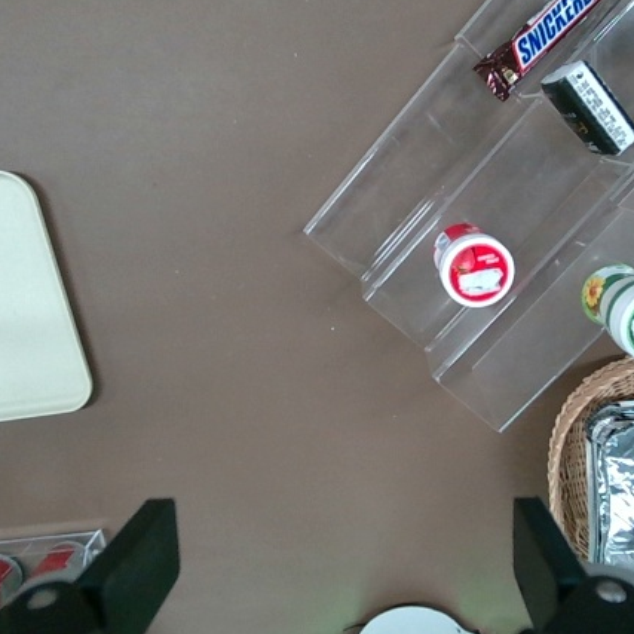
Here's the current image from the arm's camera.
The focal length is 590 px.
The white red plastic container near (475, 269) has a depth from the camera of 15.4 inches.
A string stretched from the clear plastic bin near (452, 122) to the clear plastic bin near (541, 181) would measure 4.3 inches.
